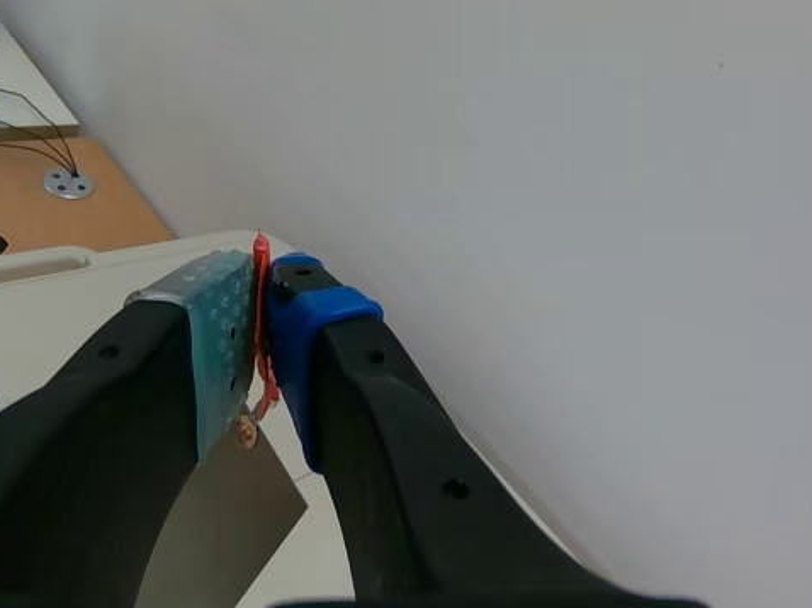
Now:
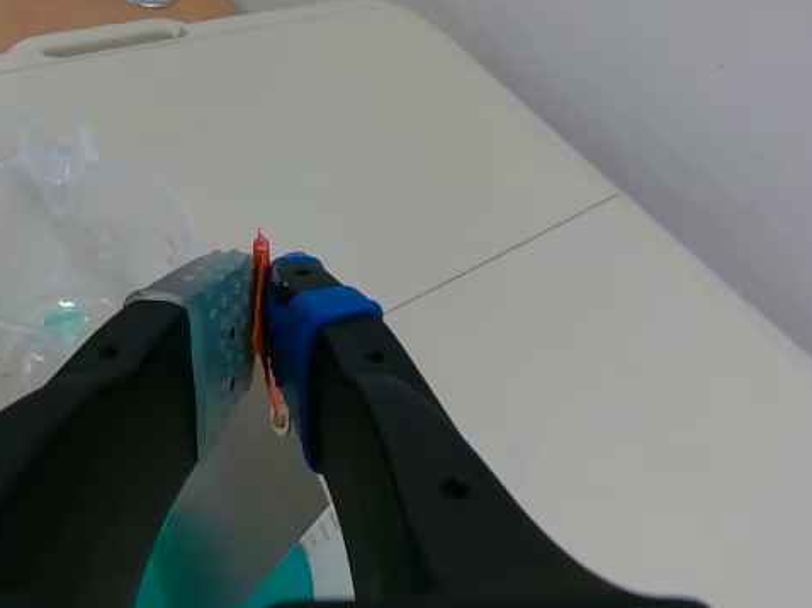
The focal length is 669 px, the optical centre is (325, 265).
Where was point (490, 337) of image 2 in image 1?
[314, 535]
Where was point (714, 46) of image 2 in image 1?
[507, 294]
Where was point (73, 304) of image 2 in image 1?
out of view
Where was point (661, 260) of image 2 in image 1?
hidden
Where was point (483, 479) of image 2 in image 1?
on the gripper
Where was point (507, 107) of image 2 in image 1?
hidden
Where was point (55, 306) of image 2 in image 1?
out of view
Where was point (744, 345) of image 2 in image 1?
hidden
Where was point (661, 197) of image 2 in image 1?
[479, 404]
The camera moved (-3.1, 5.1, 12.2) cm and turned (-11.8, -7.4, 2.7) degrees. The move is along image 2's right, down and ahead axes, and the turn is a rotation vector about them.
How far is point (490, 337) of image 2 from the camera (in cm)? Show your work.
In image 1: (314, 535)
Lens distortion: small
With the camera's turn undone = (314, 535) rotated by (11.8, 7.4, -2.7) degrees = (408, 385)
Disparity in x = 408 - 490 = -82 px
Pixels from centre = 408 - 325 = 83 px
Depth = (focal length * move right - pixels from centre * move ahead) / disparity = (669 * (-3.1) - 83 * 12.2) / (-82) = (-2073.9 - 1012.6) / (-82) = -3086.5 / (-82) = 37.6 cm
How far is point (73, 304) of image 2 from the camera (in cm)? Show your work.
In image 1: out of view, so can't triangulate
Depth by eye: about 32.3 cm
